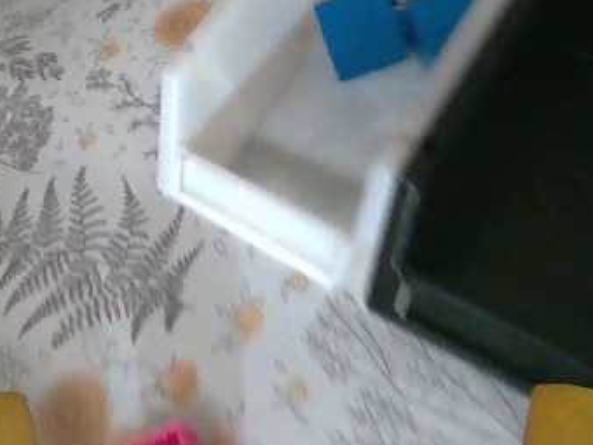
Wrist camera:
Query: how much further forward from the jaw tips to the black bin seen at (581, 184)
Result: About 20.4cm.
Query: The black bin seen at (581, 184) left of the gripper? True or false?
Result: False.
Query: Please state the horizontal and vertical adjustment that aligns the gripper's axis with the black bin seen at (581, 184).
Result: 14.1cm to the right; 6.7cm down.
